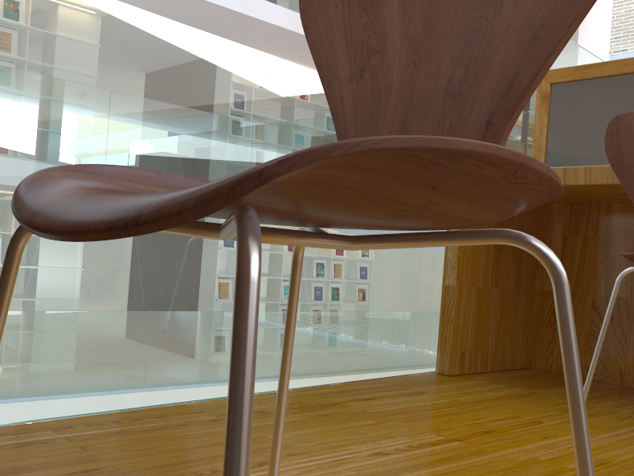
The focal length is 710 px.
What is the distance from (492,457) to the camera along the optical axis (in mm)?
1242

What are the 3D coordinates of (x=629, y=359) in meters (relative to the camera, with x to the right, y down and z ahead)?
(0.94, 0.37, 2.16)

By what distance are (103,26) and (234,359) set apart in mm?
1124

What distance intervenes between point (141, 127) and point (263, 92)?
0.34m

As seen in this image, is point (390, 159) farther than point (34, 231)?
No

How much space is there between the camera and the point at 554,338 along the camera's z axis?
2.34 metres

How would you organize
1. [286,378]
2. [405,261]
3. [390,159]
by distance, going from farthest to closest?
[405,261]
[286,378]
[390,159]

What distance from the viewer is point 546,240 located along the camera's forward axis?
2.39 meters

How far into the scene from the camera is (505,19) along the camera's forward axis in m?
0.60

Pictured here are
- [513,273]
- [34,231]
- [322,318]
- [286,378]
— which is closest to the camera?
[34,231]

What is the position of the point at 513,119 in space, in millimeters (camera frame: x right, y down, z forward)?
(156, -94, 572)

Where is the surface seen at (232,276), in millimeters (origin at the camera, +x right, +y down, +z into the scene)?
(-184, 85, 1547)

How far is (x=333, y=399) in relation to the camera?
64.3 inches

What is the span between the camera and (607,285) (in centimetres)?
223

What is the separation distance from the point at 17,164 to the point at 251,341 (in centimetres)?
100

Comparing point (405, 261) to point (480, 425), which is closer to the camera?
point (480, 425)

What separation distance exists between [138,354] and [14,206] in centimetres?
91

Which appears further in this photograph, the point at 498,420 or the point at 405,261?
the point at 405,261

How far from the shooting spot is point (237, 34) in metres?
8.22

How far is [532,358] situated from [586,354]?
0.63 ft

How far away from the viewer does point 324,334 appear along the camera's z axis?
1775mm

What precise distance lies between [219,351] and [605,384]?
1.28m

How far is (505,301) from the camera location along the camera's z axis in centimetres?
228
